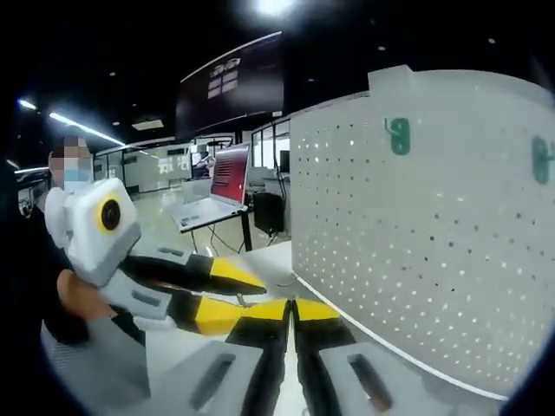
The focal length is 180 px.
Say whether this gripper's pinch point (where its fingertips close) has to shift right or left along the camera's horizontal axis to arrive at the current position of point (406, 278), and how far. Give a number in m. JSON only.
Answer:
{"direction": "right", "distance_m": 0.142}

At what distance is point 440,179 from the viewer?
143 mm

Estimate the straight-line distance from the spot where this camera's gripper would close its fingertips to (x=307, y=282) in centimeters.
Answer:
29.5

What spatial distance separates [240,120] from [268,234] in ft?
7.339

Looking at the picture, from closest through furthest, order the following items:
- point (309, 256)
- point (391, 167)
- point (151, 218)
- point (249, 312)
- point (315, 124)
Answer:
point (249, 312)
point (391, 167)
point (315, 124)
point (309, 256)
point (151, 218)

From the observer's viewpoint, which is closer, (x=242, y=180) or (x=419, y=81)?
(x=242, y=180)

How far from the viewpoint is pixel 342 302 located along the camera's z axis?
0.305 meters

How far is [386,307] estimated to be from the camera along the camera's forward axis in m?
0.222

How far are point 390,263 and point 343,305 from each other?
14.2 cm

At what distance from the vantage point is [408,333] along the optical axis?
0.603 feet

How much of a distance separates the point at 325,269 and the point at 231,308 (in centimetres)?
25.8

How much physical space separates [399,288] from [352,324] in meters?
0.135

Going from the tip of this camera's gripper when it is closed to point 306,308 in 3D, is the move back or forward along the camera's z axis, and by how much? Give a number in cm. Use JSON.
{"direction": "back", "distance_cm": 3.8}

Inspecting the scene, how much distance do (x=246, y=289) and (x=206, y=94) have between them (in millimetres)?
776

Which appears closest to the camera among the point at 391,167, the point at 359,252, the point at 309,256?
the point at 391,167

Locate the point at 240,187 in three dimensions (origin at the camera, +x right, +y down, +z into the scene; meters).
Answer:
(-0.177, -0.093, 0.657)

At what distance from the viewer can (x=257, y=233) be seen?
281.1 cm

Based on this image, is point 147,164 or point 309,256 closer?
point 309,256

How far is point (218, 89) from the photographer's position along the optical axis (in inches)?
21.97

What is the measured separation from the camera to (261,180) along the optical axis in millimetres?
3669

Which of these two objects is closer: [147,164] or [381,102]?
[381,102]

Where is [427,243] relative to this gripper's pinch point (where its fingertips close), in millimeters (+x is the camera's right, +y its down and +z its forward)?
(149, -19, 39)

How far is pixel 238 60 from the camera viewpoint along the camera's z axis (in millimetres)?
488

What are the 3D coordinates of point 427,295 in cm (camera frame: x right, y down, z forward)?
(17.4, 10.5, 16.5)

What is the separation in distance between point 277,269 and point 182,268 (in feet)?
1.235

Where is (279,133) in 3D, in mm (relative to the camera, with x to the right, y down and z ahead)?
(-286, -2491, 5404)

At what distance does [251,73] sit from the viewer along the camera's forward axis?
0.484 metres
